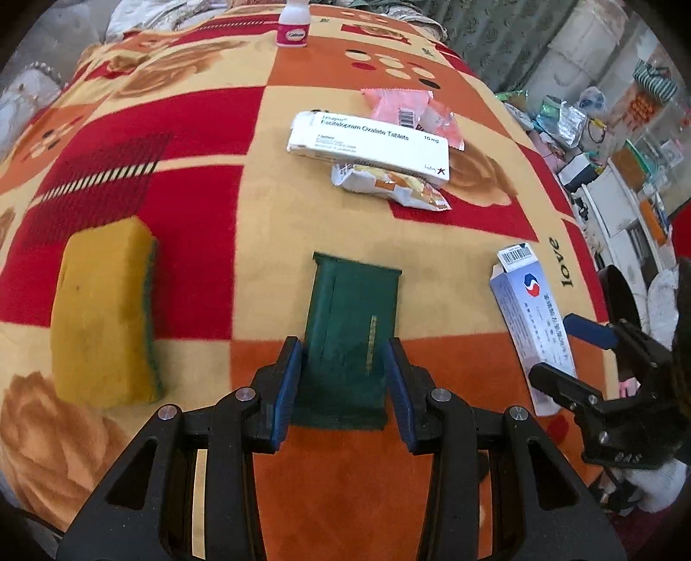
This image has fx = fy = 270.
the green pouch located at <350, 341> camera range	12.7 centimetres
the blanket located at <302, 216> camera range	16.0 centimetres
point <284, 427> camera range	7.5 centimetres
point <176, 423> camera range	6.0 centimetres
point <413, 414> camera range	7.3 centimetres
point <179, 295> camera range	12.5 centimetres
